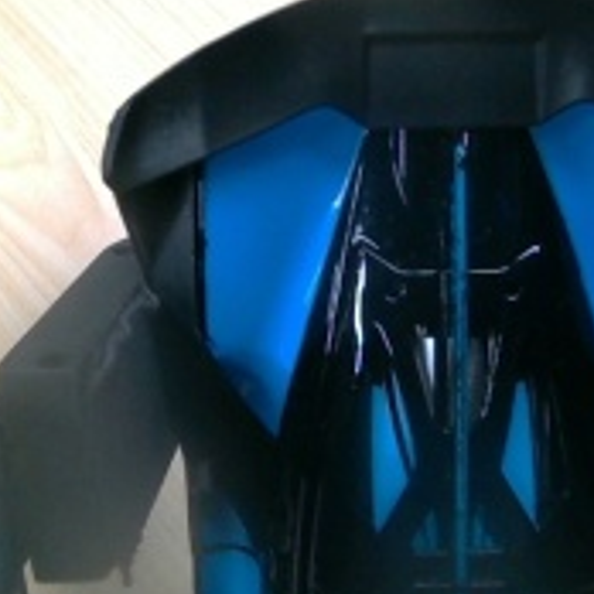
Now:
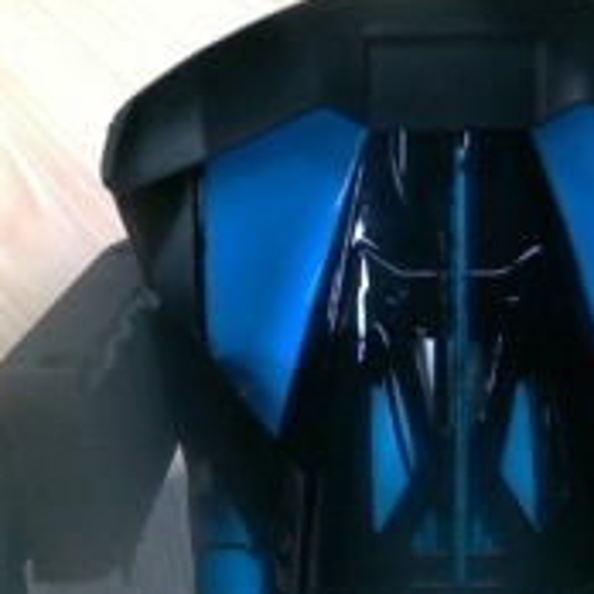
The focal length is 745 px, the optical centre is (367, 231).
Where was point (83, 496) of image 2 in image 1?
on the gripper
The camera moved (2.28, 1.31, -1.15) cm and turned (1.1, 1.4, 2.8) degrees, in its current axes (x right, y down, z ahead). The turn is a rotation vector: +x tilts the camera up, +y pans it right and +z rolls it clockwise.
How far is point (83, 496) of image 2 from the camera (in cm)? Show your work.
Match in image 1: it moves with the camera, so can't triangulate
Estimated depth ≈ 6.5 cm
